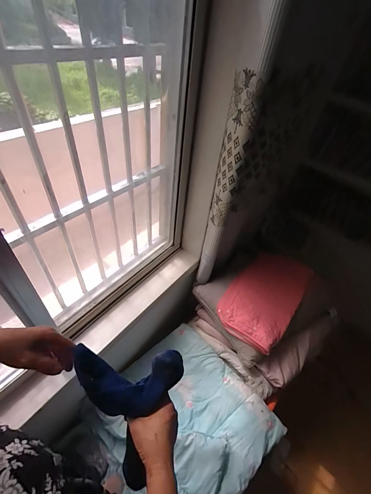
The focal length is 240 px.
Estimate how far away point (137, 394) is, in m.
0.374
